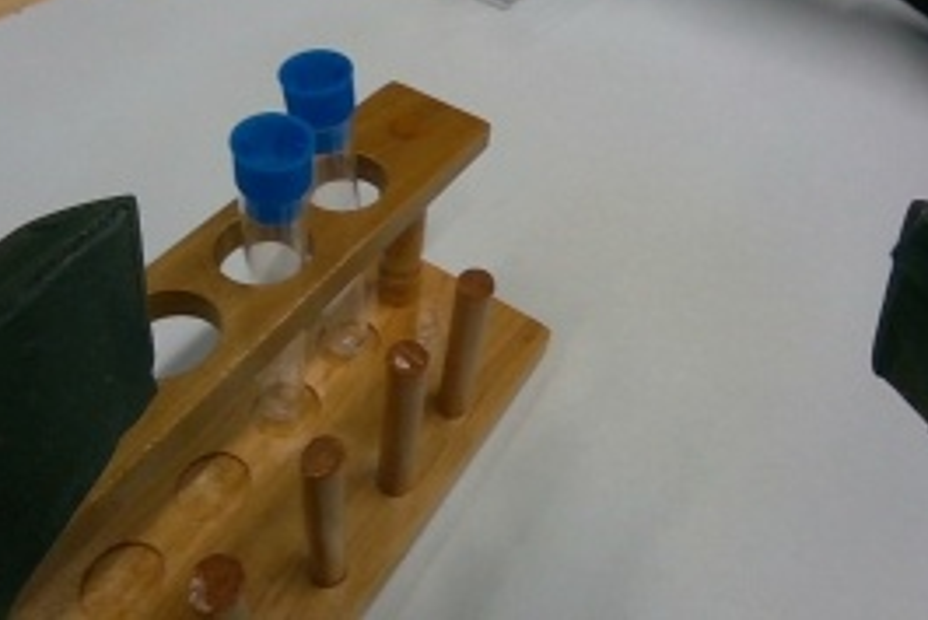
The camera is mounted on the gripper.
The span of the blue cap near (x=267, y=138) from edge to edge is 14 mm.
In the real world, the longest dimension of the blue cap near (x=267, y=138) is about 22 mm.
